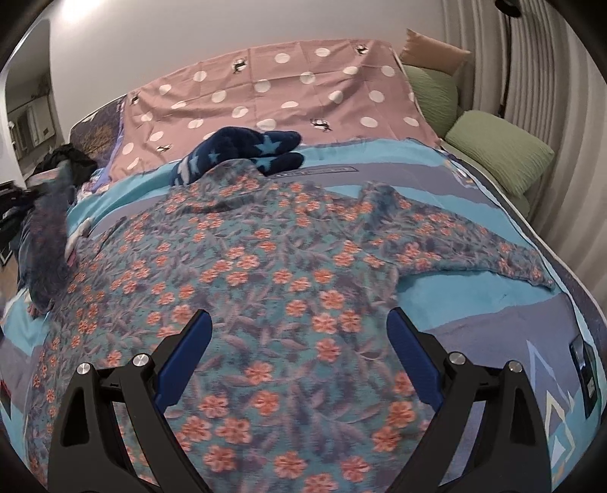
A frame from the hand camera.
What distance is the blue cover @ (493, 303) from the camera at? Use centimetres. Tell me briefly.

Close to 17.8 centimetres.

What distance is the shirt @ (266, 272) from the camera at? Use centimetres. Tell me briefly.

Close to 22.4 centimetres.

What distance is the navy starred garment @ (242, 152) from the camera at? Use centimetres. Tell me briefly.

Close to 38.6 centimetres.

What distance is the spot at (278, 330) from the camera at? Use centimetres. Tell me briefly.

Close to 17.4 centimetres.

